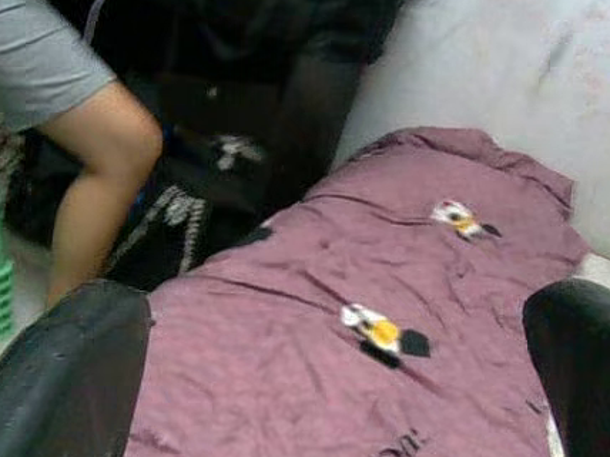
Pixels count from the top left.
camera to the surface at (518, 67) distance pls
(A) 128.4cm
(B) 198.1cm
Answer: A
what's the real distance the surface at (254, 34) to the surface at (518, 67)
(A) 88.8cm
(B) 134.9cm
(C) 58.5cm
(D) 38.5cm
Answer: C
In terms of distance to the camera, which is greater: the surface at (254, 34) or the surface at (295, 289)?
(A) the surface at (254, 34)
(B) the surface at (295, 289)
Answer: A
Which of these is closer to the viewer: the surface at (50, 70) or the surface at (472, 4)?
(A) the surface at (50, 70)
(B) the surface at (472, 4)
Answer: A
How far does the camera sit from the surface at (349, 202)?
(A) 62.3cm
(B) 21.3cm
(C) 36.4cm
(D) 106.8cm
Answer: D
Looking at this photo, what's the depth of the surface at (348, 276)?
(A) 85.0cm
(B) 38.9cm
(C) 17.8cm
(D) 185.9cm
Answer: A
